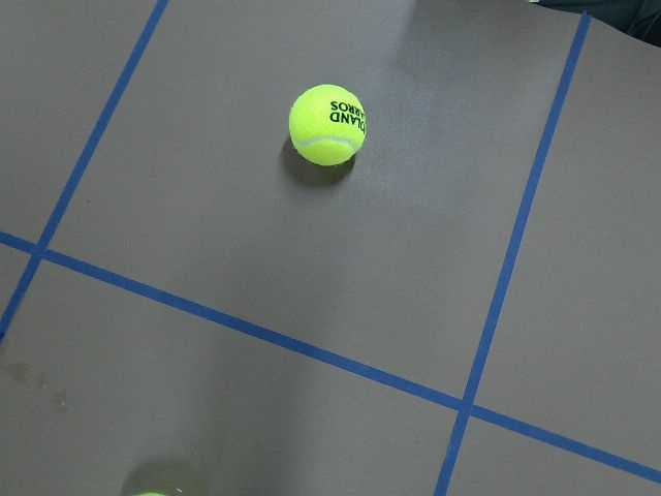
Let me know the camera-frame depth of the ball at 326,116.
15 inches.
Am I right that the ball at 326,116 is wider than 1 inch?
Yes.
